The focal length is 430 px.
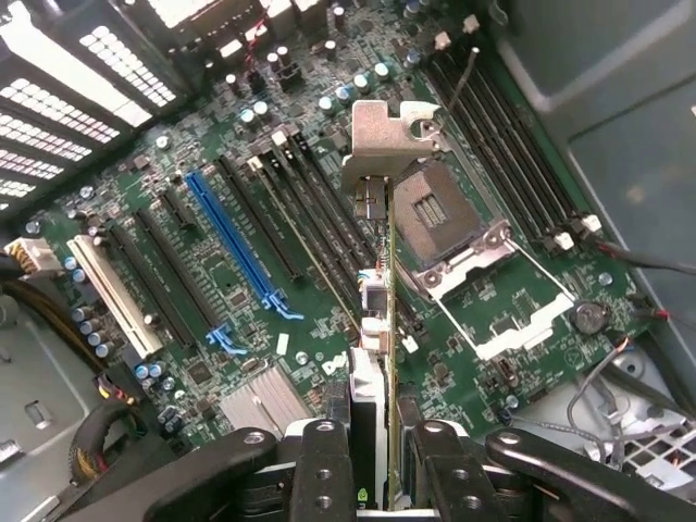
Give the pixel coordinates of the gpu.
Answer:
[383, 299]

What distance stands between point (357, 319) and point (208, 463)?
188mm

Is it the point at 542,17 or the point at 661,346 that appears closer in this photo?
the point at 542,17

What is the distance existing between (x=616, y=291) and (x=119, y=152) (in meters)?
0.34

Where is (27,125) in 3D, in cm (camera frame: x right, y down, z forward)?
(-15.5, -6.8, 20.5)

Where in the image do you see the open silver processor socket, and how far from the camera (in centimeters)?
(445, 216), 27.5 centimeters

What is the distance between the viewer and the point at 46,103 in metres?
0.20

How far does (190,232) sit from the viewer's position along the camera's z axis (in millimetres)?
275

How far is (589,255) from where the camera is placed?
27.9cm

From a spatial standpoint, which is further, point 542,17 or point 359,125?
point 542,17

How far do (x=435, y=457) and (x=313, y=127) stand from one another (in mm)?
227

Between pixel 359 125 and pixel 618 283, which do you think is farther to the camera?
pixel 618 283

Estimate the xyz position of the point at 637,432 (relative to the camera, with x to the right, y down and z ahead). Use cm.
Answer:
(20.1, 11.5, 29.3)

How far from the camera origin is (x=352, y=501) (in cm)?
7.6

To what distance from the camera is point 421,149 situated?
0.401ft

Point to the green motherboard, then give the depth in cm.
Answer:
[207, 327], 26.8 cm

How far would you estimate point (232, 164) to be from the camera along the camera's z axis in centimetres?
26.9

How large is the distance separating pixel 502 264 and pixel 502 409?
0.09 m

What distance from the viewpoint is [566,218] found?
27.4cm

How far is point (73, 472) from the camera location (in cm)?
21.0
